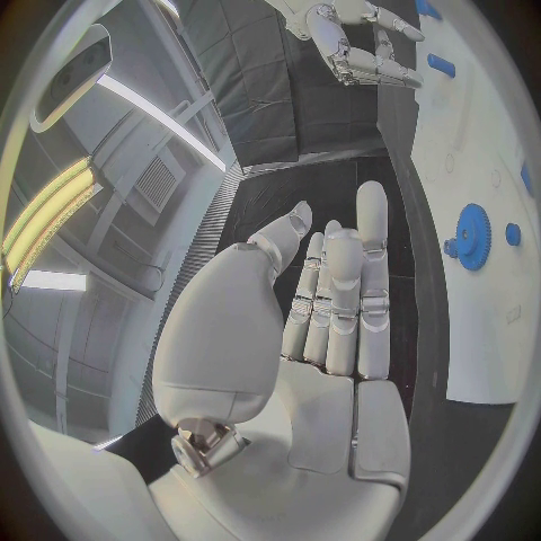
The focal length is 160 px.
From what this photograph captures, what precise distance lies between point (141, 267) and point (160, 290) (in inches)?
13.86

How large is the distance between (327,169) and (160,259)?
1937 millimetres

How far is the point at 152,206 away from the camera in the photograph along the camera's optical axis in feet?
4.74

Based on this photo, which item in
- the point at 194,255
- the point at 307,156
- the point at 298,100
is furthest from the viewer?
the point at 194,255

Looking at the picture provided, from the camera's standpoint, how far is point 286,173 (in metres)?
1.23

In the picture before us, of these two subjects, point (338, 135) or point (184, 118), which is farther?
point (184, 118)

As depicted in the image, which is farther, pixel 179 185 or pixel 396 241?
pixel 179 185

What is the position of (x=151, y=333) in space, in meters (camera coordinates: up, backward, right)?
(-0.554, -1.353, -1.376)

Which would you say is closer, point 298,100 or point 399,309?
point 399,309

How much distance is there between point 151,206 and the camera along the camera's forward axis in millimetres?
1428

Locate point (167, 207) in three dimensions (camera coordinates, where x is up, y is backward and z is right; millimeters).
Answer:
(663, -1636, -1371)

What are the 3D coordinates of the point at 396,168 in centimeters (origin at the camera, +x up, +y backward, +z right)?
(24.5, -32.7, 36.3)

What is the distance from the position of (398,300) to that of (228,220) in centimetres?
138.3

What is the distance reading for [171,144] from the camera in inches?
56.53

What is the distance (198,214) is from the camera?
5.887 ft

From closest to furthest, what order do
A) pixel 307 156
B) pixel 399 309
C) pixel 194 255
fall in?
pixel 399 309, pixel 307 156, pixel 194 255

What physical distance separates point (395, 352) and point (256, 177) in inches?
61.16

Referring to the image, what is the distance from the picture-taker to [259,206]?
122.2 centimetres

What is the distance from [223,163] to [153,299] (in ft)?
5.37

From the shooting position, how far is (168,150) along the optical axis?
4.654 ft

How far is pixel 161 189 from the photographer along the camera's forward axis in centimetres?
149.0

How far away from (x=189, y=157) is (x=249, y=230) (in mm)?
1562

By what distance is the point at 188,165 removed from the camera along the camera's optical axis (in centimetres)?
177.4
